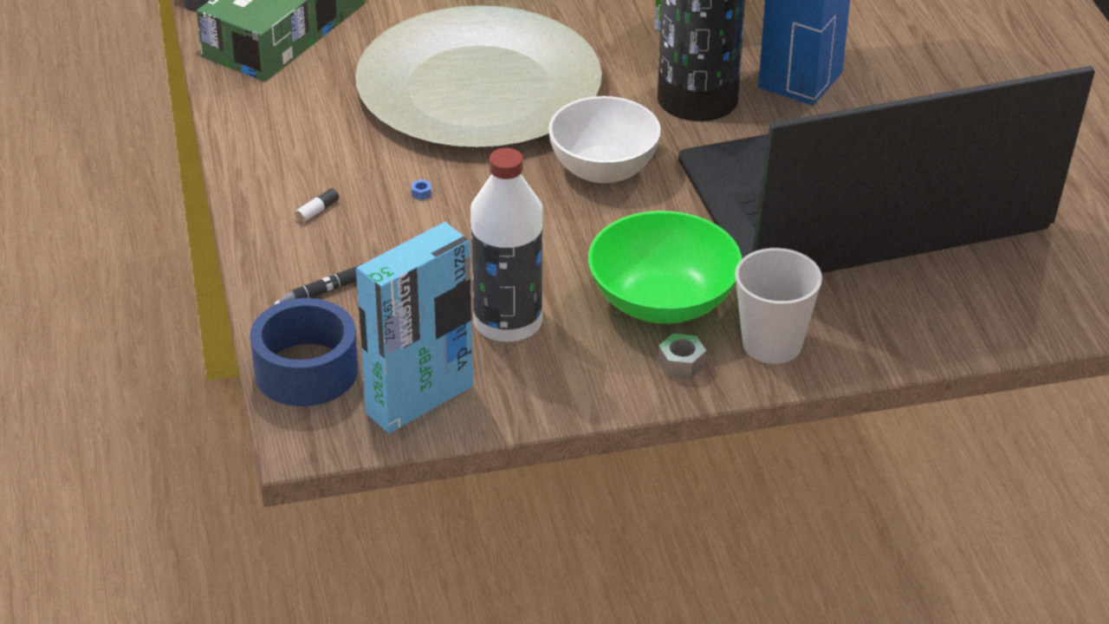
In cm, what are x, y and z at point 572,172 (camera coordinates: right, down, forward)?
(1.8, -14.3, 231.5)

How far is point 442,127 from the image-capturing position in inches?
94.13

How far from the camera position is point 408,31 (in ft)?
8.25

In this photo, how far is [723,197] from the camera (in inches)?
90.47

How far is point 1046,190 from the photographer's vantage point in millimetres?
2234

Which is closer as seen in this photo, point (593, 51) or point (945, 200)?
point (945, 200)

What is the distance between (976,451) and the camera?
3.17 m

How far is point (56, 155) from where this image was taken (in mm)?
3679

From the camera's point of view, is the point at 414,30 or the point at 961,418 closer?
the point at 414,30

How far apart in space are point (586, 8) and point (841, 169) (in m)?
0.56

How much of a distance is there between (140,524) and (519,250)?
1.16 m

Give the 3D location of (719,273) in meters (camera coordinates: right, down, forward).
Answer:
(0.160, -0.037, 2.195)

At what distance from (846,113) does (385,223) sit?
0.49m

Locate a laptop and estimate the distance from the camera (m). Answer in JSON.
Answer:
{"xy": [898, 172], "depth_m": 2.151}

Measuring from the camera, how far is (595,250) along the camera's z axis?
2.18 metres

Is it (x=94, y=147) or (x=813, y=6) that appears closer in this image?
(x=813, y=6)

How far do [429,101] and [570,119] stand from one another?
17.1 cm

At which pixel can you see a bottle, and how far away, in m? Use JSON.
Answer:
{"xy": [507, 252], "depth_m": 2.075}

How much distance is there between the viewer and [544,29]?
252.1 cm
